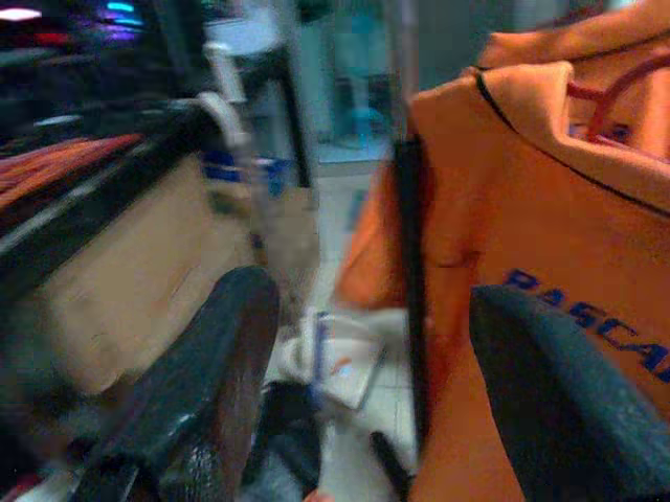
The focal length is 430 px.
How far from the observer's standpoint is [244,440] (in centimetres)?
7.8

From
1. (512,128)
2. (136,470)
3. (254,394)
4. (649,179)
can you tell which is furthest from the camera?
(512,128)

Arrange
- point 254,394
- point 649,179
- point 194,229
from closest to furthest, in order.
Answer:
1. point 254,394
2. point 649,179
3. point 194,229

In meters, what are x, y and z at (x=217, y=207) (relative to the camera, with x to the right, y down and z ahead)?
(-0.254, -0.087, 0.886)

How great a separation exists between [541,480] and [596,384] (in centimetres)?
2.1

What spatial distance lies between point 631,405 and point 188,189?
863 mm

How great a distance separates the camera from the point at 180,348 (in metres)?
0.070

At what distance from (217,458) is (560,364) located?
55 millimetres

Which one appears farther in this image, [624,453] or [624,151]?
[624,151]

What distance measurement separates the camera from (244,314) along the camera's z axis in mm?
76

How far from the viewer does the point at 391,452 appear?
0.908 m

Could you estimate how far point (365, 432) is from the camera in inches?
37.99

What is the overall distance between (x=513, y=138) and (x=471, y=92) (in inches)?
1.56

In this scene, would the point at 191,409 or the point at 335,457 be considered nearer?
the point at 191,409

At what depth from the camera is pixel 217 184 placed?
2.926 feet

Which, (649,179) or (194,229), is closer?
(649,179)

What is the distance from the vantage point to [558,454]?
0.217 feet

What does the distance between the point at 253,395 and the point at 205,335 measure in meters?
0.020

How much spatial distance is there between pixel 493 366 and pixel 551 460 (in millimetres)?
26

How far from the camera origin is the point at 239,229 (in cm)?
89.0

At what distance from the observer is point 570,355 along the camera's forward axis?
69mm

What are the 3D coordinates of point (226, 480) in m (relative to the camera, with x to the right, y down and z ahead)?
(-0.018, 0.037, 0.069)

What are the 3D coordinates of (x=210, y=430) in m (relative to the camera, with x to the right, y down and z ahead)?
(-0.018, 0.026, 0.061)
